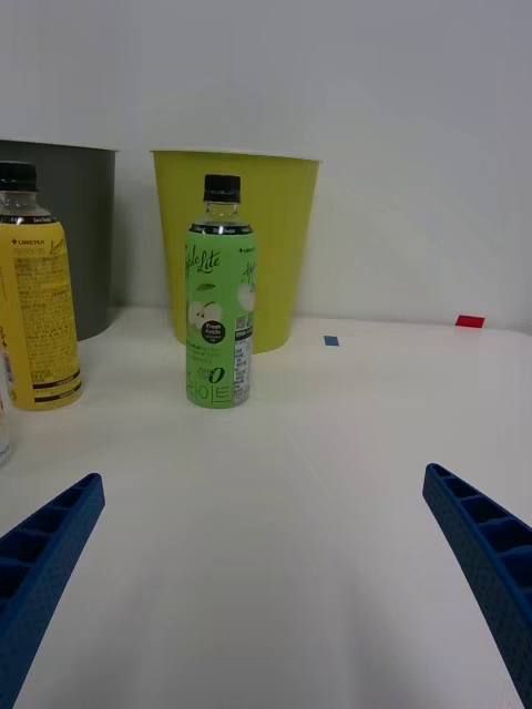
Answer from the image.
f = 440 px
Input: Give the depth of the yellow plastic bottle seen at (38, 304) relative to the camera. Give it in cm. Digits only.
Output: 35.5
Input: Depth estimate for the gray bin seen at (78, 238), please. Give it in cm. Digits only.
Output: 50.6
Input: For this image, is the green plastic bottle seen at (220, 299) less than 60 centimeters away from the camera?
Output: yes
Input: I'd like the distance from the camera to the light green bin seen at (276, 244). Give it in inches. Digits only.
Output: 19.6
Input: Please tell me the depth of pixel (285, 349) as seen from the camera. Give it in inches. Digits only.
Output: 22.4
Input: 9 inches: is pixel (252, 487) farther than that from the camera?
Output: yes
